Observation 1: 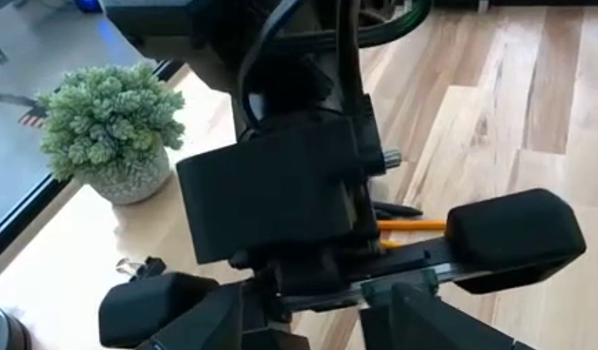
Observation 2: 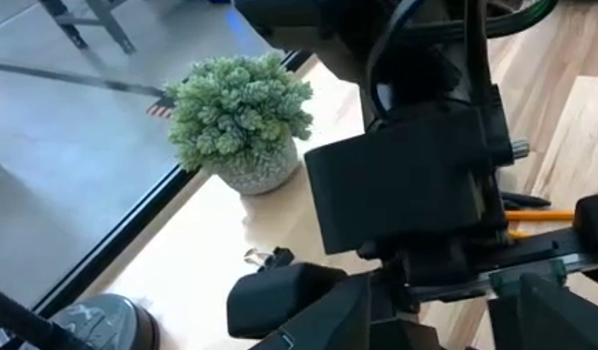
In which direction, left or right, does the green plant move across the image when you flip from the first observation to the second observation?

right

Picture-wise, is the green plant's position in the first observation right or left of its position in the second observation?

left

